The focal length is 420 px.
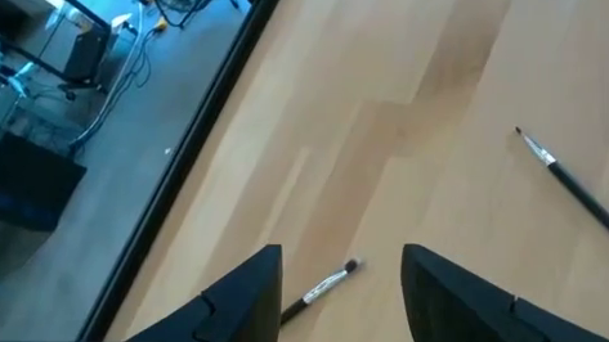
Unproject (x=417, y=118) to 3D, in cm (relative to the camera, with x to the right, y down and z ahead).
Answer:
(9.1, -4.1, 34.0)

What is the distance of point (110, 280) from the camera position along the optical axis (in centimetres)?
44.5

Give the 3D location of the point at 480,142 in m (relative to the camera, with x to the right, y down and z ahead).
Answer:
(0.125, -0.020, 0.300)

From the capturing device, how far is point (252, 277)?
8.4cm

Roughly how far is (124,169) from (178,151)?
2.06m

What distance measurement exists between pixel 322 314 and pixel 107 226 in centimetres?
215.0

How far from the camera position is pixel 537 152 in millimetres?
272

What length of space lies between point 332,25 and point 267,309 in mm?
415

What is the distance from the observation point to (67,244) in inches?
91.34

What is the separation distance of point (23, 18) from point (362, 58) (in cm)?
452.4

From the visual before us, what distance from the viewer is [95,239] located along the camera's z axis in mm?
2172

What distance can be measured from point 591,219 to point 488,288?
0.21m

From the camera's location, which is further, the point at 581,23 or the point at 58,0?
the point at 58,0

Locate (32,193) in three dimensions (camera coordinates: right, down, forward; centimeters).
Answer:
(-160.7, 13.3, 240.9)

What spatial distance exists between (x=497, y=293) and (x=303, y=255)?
270 millimetres

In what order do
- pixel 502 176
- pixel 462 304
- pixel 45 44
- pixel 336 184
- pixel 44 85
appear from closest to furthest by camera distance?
pixel 462 304
pixel 502 176
pixel 336 184
pixel 44 85
pixel 45 44

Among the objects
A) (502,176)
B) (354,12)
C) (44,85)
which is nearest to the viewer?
(502,176)

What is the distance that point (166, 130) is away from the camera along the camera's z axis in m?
2.28

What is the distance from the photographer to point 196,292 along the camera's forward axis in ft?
1.27

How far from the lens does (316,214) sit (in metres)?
0.35

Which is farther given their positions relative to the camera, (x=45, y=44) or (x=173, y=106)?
(x=45, y=44)

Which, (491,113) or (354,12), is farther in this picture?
(354,12)

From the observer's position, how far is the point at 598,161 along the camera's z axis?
0.828 feet
